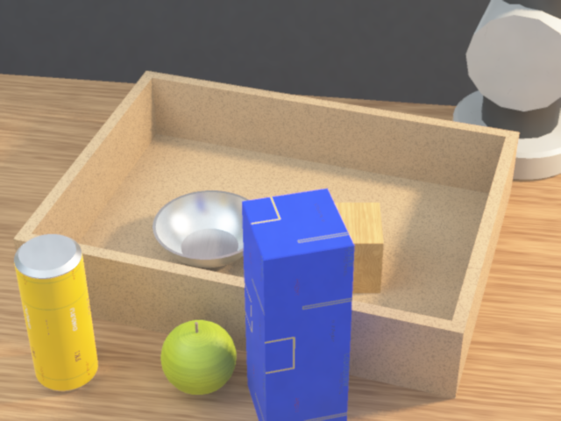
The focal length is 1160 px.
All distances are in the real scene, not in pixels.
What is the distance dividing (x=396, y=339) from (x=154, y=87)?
17.35 inches

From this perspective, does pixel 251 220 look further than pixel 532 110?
No

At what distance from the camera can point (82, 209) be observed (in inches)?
44.18

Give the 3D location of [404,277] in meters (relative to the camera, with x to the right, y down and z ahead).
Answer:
(0.116, 0.063, 1.084)

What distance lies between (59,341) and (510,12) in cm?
53.1

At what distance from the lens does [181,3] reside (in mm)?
1563

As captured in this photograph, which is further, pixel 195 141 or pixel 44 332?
pixel 195 141

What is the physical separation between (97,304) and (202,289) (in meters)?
0.111

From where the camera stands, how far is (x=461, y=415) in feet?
3.125

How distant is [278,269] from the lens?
815 mm

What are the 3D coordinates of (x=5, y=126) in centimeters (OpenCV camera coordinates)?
(-30.8, -9.4, 129.5)

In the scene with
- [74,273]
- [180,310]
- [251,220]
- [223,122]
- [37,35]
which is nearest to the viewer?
[251,220]

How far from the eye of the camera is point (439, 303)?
1055 millimetres

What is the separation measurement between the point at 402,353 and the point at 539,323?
0.516 ft

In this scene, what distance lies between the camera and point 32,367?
0.999 metres

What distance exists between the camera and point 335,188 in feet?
3.924

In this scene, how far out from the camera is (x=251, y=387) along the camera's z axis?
961 mm
